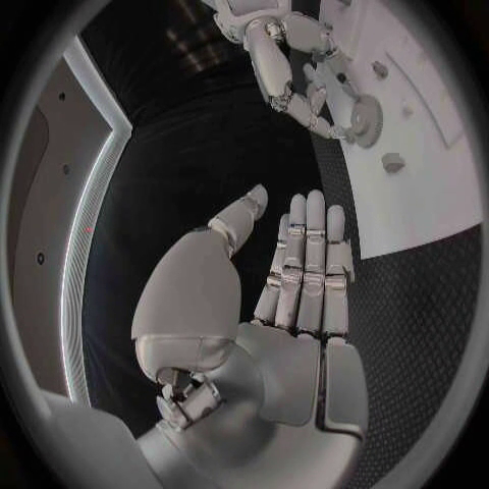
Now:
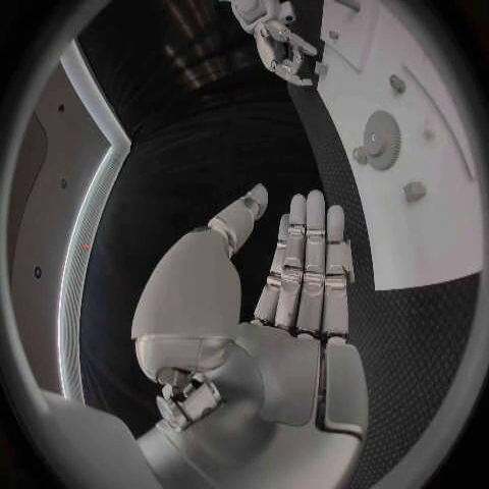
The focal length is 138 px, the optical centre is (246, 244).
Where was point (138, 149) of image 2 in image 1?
[139, 133]
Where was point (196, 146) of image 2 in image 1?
[197, 129]
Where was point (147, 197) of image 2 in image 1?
[148, 179]
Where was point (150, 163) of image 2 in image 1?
[151, 147]
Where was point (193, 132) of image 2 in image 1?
[194, 116]
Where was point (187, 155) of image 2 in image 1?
[189, 138]
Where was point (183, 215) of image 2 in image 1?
[185, 196]
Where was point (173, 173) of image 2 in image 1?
[175, 156]
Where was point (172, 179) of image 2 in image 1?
[174, 162]
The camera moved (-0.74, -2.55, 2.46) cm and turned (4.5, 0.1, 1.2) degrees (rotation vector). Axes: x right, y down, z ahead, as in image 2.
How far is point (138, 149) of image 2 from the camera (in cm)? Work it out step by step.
Match in image 1: (139, 133)
Lens distortion: too large to triangulate
Estimated depth ≈ 111.4 cm
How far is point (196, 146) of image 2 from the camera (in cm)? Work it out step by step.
Match in image 1: (197, 129)
Lens distortion: too large to triangulate
Estimated depth ≈ 89.8 cm
